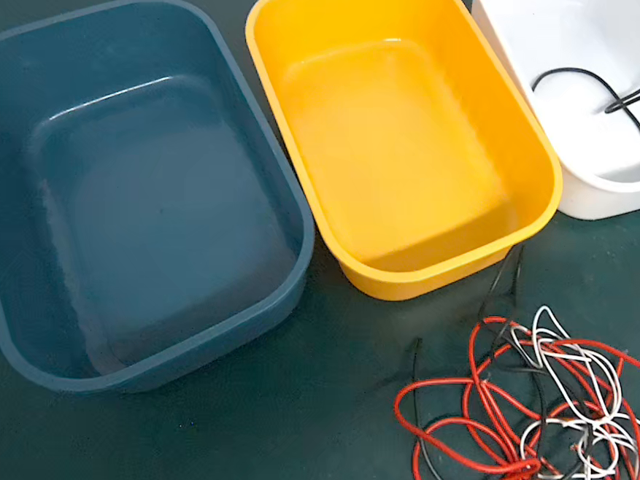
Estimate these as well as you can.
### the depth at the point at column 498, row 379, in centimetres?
I'd say 30.5 centimetres.

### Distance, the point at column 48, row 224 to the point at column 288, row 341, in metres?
roughly 0.178 metres

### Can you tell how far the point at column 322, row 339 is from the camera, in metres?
Estimated at 0.332 metres.

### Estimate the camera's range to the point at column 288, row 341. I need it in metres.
Depth: 0.334 metres.

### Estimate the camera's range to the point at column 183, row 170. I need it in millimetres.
It's 394 millimetres away.

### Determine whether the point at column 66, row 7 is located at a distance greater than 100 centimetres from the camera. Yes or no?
no

